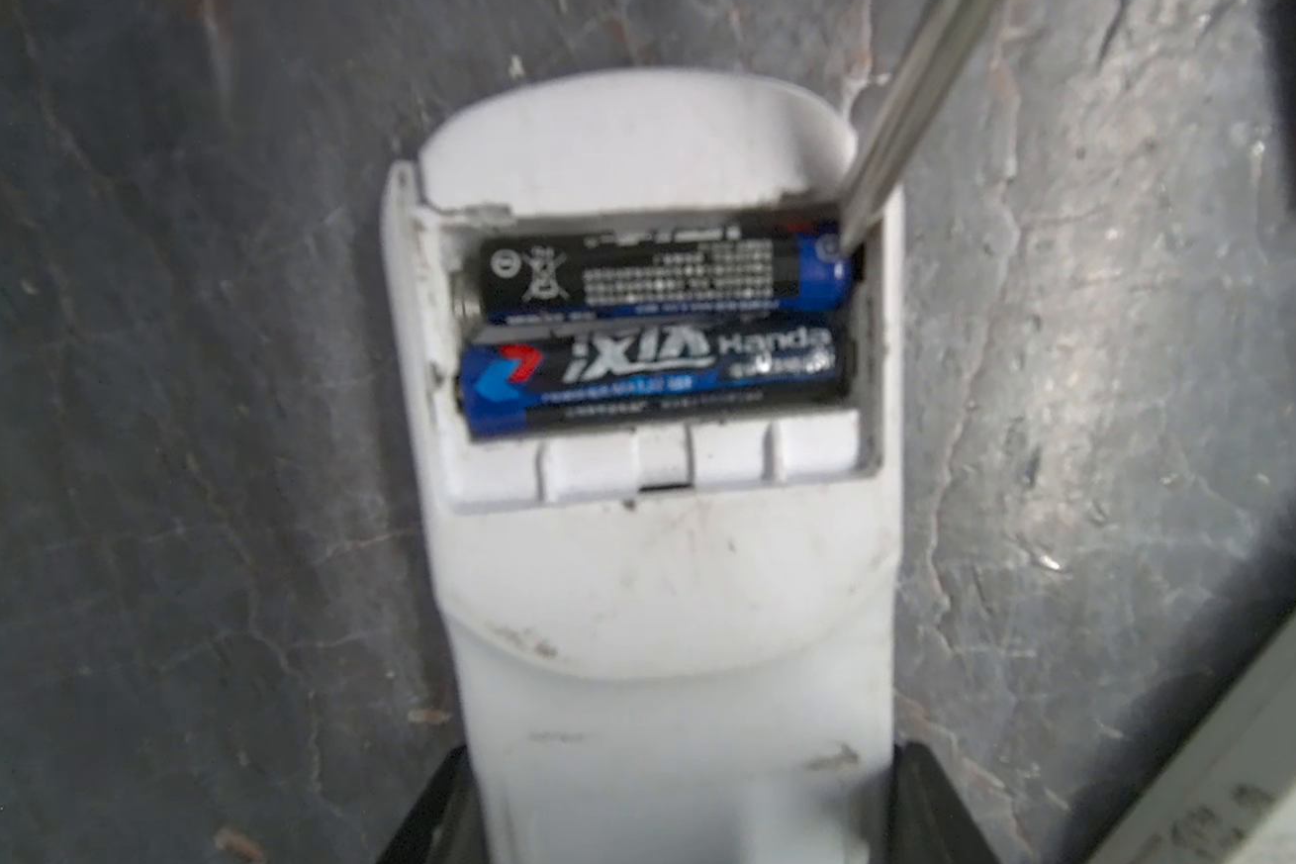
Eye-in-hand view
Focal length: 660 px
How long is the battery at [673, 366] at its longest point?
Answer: 4.4 centimeters
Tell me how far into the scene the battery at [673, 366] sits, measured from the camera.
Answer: 7.4 centimeters
